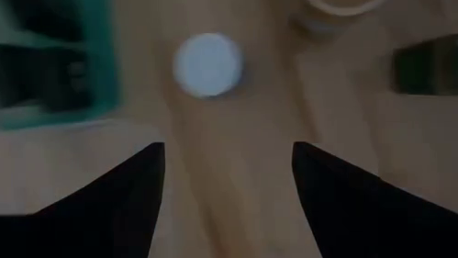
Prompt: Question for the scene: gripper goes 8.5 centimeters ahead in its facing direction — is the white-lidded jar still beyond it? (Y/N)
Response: Y

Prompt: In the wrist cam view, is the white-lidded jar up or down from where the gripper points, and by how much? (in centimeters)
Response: 1.0 centimeters up

